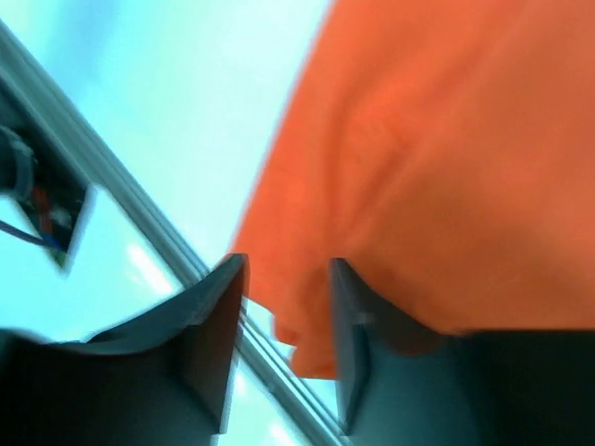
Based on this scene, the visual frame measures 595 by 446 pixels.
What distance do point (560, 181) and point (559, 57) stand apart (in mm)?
50

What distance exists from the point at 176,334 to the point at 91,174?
1.080ft

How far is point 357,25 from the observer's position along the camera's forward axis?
200 millimetres

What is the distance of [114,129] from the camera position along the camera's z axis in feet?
1.08

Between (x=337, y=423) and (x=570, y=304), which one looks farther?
(x=570, y=304)

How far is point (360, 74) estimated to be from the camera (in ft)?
0.67

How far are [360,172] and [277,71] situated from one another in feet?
0.26

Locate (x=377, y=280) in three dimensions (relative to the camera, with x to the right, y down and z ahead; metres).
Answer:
(0.043, 0.031, 0.214)

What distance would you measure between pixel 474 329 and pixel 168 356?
17.6cm

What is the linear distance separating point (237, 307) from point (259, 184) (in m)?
0.14

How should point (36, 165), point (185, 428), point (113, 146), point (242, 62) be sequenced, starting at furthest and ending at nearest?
point (36, 165), point (113, 146), point (242, 62), point (185, 428)

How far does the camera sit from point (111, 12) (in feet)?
1.00

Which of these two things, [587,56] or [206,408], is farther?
[587,56]

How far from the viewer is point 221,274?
0.12 metres

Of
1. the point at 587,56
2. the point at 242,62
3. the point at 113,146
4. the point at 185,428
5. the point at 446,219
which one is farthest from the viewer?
the point at 113,146

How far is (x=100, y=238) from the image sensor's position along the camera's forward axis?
364 millimetres

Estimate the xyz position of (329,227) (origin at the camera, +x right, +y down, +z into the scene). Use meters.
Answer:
(0.018, 0.003, 0.227)

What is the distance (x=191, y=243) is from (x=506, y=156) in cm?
21.9

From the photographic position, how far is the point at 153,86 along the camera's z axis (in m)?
0.29

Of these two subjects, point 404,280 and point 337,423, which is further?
point 404,280

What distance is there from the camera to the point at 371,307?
96 mm

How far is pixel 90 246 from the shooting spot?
1.234 ft

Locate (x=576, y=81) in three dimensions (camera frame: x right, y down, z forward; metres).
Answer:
(0.111, -0.056, 0.156)
